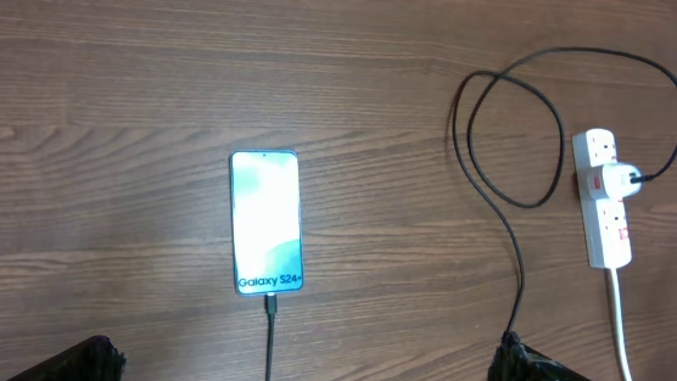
Is the breadth of the smartphone at (x=264, y=169) smaller than 0.05 meters? Reply YES or NO.
NO
Check the length of the smartphone at (x=264, y=169). In metres, please.
Around 0.158 meters
